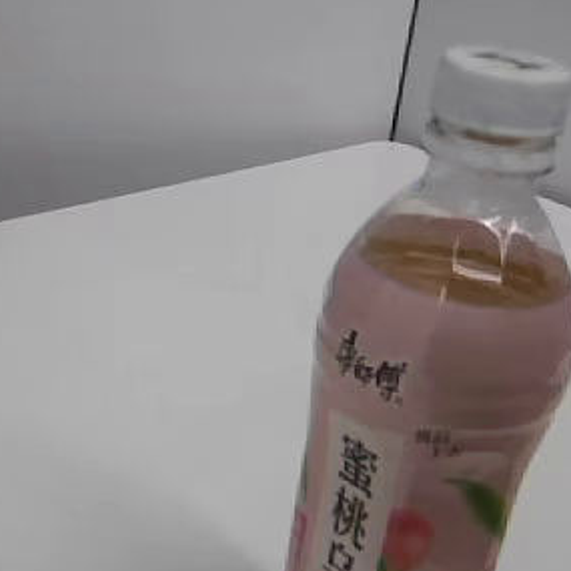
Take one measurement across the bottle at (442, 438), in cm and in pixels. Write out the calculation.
Real size ≈ 5.3 cm
Endpoints: (312, 403), (527, 462)
Apparent size = sqrt((527 - 312)^2 + (462 - 403)^2) = 223 px
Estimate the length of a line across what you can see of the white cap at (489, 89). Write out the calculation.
Real size ≈ 2.8 cm
Endpoints: (436, 81), (568, 103)
Apparent size = sqrt((568 - 436)^2 + (103 - 81)^2) = 134 px
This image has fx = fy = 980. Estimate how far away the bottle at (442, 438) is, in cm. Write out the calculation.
Distance = focal length * real size / apparent size = 980 * 5.3 / 223 = 23.3 cm
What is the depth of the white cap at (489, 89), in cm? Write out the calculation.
Distance = focal length * real size / apparent size = 980 * 2.8 / 134 = 20.5 cm
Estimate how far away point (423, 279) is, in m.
0.215
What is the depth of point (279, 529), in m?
0.378
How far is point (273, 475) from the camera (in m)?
0.407
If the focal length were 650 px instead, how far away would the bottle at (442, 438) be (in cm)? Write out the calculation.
Distance = focal length * real size / apparent size = 650 * 5.3 / 223 = 15.4 cm
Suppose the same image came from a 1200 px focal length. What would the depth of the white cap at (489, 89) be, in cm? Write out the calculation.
Distance = focal length * real size / apparent size = 1200 * 2.8 / 134 = 25.1 cm
